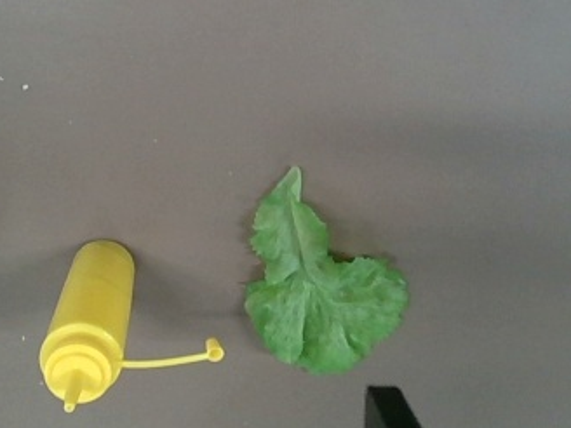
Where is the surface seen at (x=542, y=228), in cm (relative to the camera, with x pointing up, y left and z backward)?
(-1.0, -19.8, -54.6)

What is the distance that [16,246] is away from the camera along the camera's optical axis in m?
0.501

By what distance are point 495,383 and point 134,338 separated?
0.299 m

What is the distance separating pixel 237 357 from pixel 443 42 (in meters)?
0.291

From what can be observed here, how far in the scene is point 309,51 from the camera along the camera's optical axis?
478 mm

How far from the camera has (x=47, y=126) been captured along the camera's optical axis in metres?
0.473

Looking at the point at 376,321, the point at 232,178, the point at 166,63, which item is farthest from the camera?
the point at 376,321

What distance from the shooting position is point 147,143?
486 millimetres

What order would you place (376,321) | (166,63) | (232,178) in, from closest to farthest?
(166,63) → (232,178) → (376,321)

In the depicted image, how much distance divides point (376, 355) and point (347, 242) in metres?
0.103

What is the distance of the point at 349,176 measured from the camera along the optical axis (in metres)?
0.513

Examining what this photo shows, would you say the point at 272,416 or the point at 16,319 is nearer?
the point at 16,319

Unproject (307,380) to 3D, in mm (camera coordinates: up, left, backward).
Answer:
(-135, -16, -568)

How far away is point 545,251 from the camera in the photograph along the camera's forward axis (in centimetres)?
55.3

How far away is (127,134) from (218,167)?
7.1 centimetres

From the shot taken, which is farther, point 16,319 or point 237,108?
point 16,319

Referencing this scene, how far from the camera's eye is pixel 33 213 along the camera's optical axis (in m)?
0.494

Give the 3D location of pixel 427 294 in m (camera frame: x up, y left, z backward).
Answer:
(-0.063, -0.111, -0.554)

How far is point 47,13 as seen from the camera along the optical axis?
446 mm

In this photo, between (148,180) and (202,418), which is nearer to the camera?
(148,180)

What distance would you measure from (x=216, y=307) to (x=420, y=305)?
0.162 metres

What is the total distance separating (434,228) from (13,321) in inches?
13.28

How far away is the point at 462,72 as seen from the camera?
49.6cm
